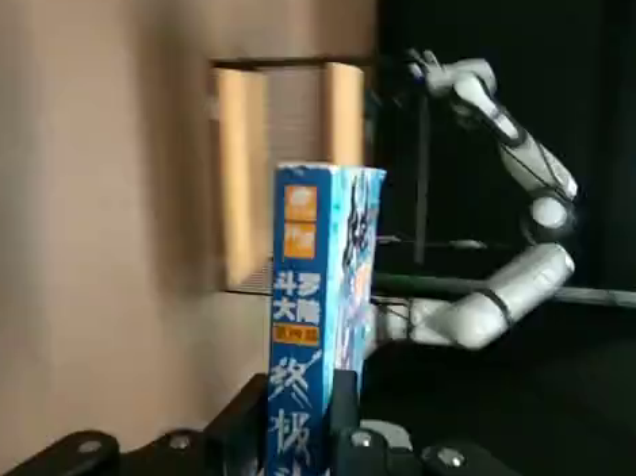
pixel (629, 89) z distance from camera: 1.58 m
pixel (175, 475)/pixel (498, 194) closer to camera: pixel (175, 475)
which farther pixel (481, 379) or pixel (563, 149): pixel (563, 149)
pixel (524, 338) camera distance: 1.61 m
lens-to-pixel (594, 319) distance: 1.69 m
